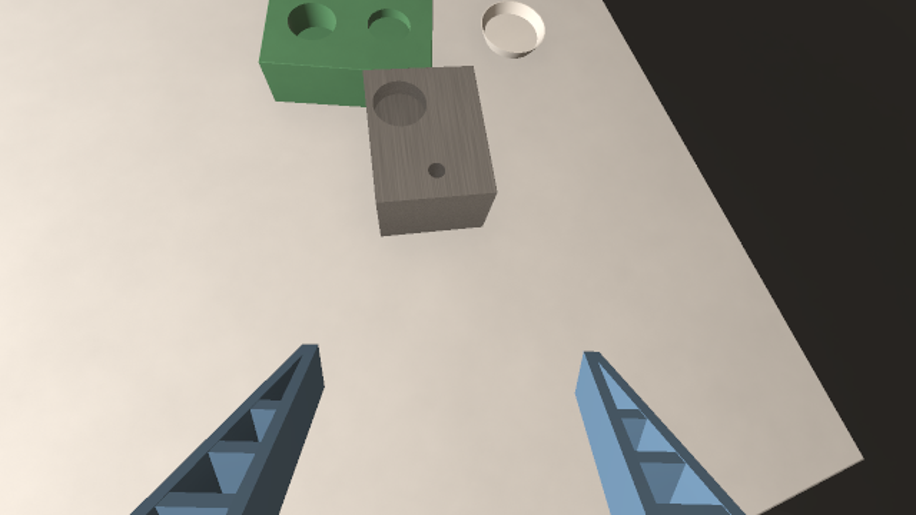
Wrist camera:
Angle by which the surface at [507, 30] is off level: 0 degrees
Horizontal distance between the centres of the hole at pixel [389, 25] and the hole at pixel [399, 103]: 0.094 m
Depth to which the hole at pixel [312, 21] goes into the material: 0.026 m
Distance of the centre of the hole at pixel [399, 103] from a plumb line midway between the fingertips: 0.213 m
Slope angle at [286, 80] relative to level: 90 degrees
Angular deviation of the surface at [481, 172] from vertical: 90 degrees
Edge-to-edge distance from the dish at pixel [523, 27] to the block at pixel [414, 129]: 0.079 m
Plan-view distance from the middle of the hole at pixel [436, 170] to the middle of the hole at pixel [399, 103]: 0.063 m
